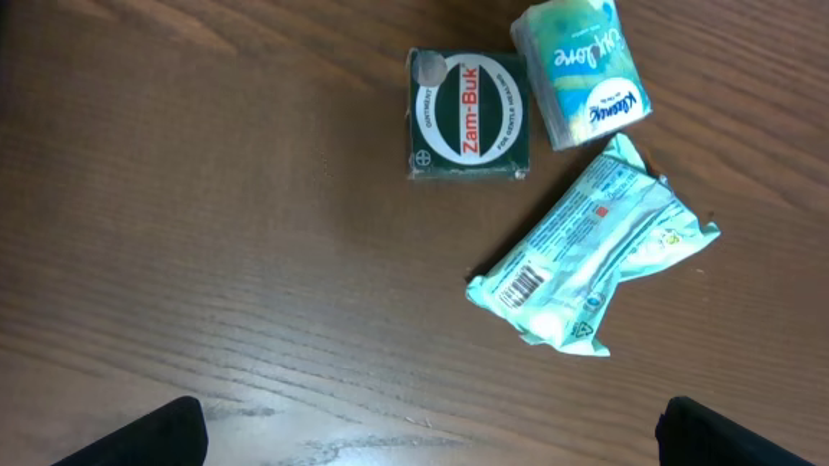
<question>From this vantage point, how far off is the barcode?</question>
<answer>The barcode sits 24.4 centimetres from the camera.</answer>
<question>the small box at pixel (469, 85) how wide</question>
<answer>The true width of the small box at pixel (469, 85) is 6.2 centimetres.</answer>
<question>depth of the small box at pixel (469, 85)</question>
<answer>In this image, the depth of the small box at pixel (469, 85) is roughly 23.7 centimetres.</answer>
